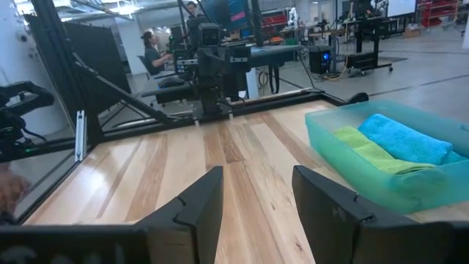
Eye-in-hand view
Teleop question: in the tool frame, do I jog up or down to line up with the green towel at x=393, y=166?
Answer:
down
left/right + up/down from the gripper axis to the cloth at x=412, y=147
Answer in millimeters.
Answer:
268 mm to the right, 95 mm down
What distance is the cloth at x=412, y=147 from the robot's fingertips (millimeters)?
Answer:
375 mm
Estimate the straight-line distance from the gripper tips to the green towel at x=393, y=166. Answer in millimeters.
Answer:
291 mm
